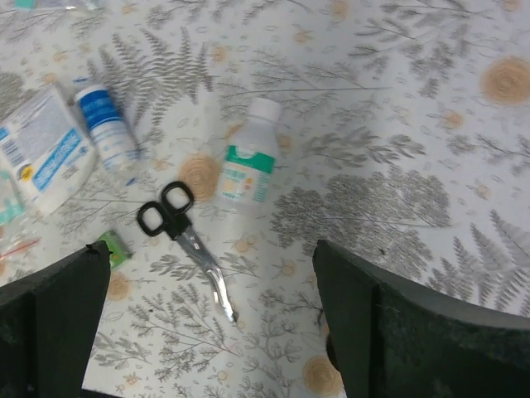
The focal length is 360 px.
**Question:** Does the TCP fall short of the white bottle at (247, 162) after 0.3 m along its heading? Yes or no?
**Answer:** no

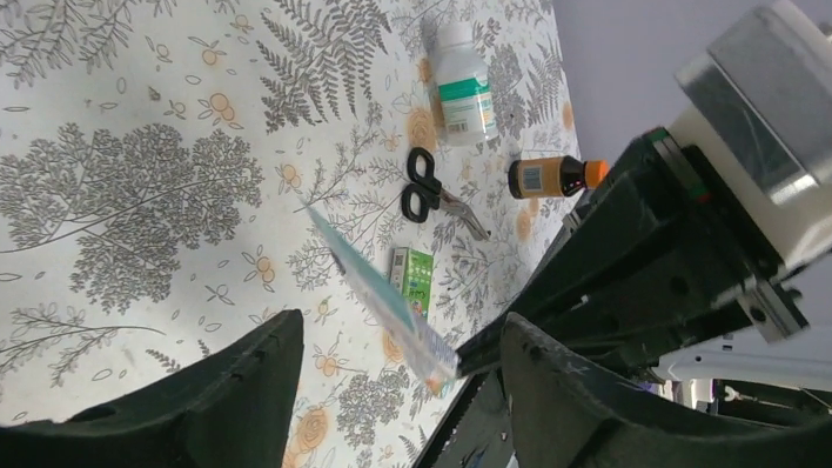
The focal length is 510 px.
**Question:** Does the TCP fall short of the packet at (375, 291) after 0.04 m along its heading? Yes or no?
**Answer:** no

